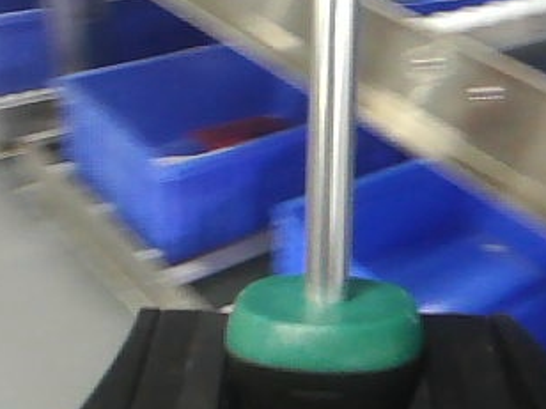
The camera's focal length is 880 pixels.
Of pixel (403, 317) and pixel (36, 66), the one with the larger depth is pixel (36, 66).
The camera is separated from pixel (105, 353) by 166.2cm.
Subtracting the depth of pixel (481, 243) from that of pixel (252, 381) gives -128.9cm.
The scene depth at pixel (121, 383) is 10.1cm.
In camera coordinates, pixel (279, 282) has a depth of 11.6cm.
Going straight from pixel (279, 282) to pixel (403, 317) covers 1.7cm.
